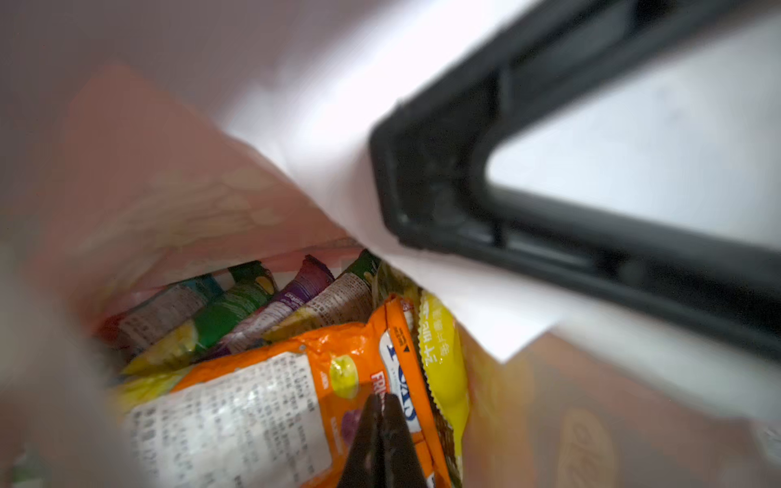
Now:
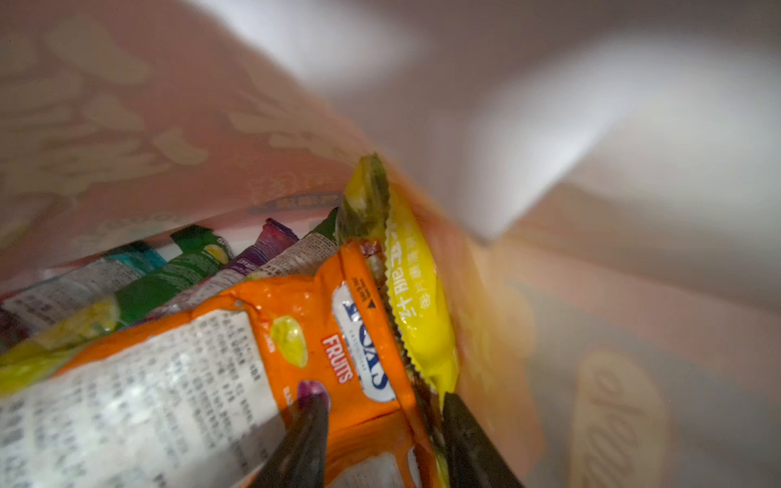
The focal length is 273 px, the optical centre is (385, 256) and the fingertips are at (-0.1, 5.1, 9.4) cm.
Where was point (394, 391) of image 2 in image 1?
[419, 424]
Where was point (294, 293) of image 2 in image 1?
[351, 337]
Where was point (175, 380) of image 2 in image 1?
[253, 406]
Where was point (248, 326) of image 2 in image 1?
[308, 367]
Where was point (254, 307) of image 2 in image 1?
[315, 350]
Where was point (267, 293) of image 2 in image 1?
[328, 338]
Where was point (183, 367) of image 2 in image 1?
[259, 396]
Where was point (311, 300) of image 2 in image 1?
[365, 342]
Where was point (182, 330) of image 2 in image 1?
[260, 366]
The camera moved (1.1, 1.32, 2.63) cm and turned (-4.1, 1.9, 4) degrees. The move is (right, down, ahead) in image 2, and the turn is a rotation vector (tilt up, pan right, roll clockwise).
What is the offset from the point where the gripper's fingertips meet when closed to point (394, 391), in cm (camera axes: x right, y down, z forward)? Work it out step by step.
Same point in image 1: (419, 424)
Lens distortion: small
Corrected for the turn = (419, 424) rotated by (4.1, -1.9, -4) degrees = (419, 395)
Parallax in x = 419 - 394 = 25 px
Pixels from centre = 419 - 385 = 34 px
Depth = (focal length · move right - pixels from centre · move ahead) / parallax = (273 · 1.1 - 34 · 2.63) / 25 = (300.3 - 89.42) / 25 = 210.88 / 25 = 8.4 cm
Right of the camera ≈ 0.3 cm
Down from the camera ≈ 3.9 cm
Offset = (right, down, depth) - fingertips = (0.3, 3.9, 8.4) - (-0.1, 5.1, 9.4) = (0.4, -1.2, -1.0) cm
Between the fingers? maybe
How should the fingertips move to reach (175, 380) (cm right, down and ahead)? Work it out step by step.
Same point in image 1: (253, 406)
Lens distortion: small
Corrected for the turn = (253, 406) rotated by (4.1, -1.9, -4) degrees = (257, 392)
Parallax in x = 257 - 175 = 82 px
Pixels from centre = 257 - 385 = -128 px
Depth = (focal length · move right - pixels from centre · move ahead) / parallax = (273 · 1.1 - (-128) · 2.63) / 82 = (300.3 - (-336.64)) / 82 = 636.94 / 82 = 7.8 cm
Right of the camera ≈ -6.0 cm
Down from the camera ≈ 3.3 cm
Offset = (right, down, depth) - fingertips = (-6.0, 3.3, 7.8) - (-0.1, 5.1, 9.4) = (-5.9, -1.8, -1.6) cm
Between the fingers? no
